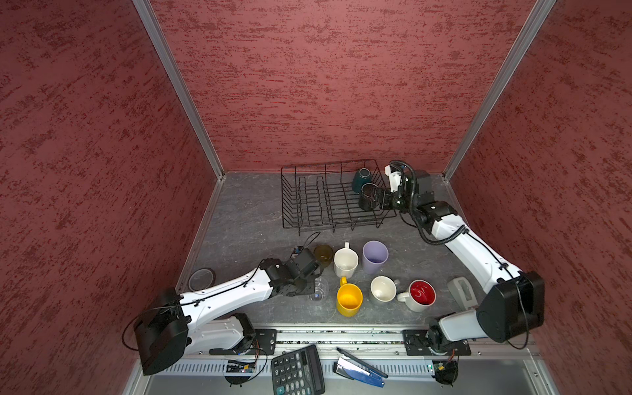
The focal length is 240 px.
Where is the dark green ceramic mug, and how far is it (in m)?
(363, 176), 1.050 m
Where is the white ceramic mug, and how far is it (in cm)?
(345, 259), 87.7 cm
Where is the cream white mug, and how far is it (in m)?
(382, 289), 0.843 m
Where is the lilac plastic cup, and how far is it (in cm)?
(375, 253), 85.1 cm
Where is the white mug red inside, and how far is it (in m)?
(421, 295), 0.836 m
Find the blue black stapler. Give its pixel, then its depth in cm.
(346, 365), 69.8 cm
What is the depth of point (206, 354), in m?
0.740
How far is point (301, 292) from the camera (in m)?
0.715
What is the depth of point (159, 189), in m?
0.815
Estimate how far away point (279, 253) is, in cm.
94.8
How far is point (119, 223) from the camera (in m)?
0.655
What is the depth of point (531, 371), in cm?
72.1
